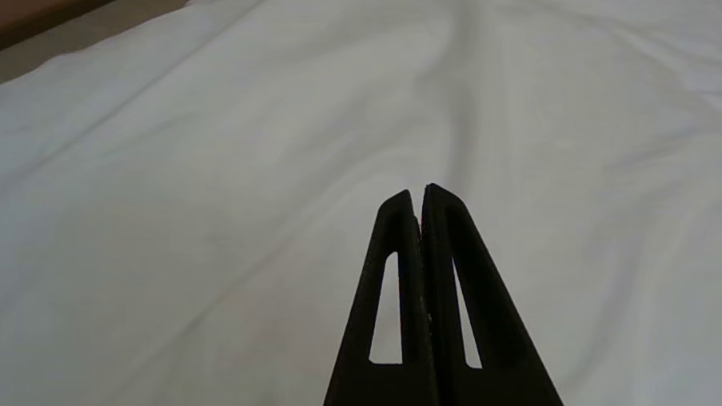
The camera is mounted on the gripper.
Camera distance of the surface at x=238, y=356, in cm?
roughly 24.5 centimetres
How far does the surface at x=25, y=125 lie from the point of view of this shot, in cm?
roughly 26.7 centimetres
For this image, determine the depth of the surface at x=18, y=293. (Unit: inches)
roughly 9.9 inches
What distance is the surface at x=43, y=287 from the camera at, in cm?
roughly 25.1 centimetres
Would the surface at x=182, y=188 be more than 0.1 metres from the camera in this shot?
yes
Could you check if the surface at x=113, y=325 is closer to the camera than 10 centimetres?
no
